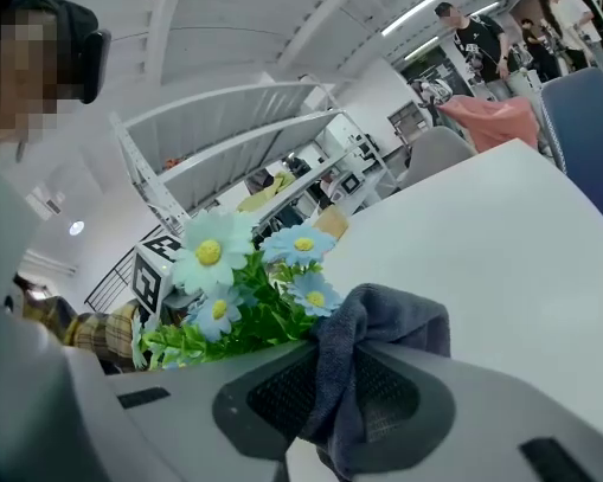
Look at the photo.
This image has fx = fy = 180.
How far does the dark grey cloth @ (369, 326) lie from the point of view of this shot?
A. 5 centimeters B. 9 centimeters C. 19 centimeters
B.
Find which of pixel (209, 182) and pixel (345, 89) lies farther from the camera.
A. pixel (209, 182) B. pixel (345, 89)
B.
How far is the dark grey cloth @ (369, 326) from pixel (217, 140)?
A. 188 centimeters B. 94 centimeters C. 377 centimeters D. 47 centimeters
A.
